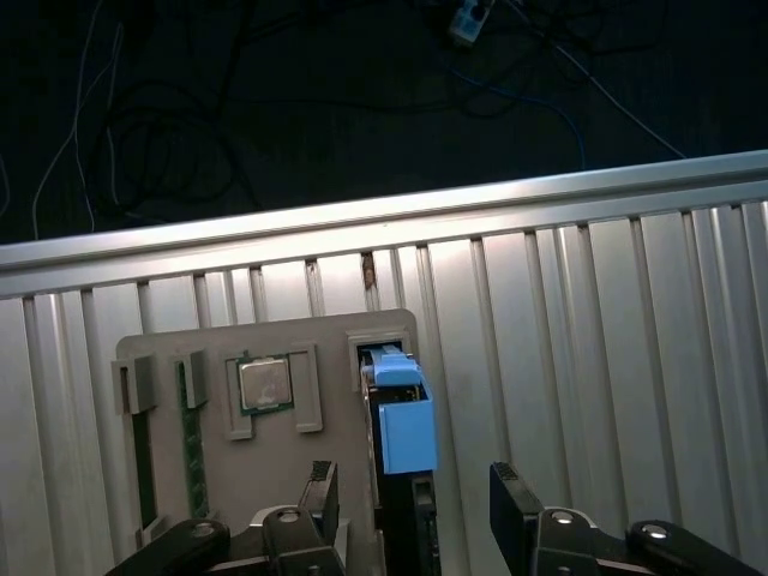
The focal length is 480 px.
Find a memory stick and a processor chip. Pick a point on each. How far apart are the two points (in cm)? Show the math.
Memory stick: at (189, 433), depth ≈ 30.6 cm
Processor chip: at (265, 384), depth ≈ 31.9 cm
Difference in the image plane ≈ 5.6 cm
Depth difference = 31.9 - 30.6 = 1.3 cm
Straight-line distance = √(difference in the image plane² + depth difference²) = √(5.6² + 1.3²) = 5.7 cm
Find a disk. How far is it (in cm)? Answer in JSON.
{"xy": [401, 438], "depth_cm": 17.8}
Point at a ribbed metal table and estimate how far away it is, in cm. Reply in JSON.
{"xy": [576, 361], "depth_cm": 34.5}
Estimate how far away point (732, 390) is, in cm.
34.8
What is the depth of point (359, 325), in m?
0.332
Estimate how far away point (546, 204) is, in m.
0.348
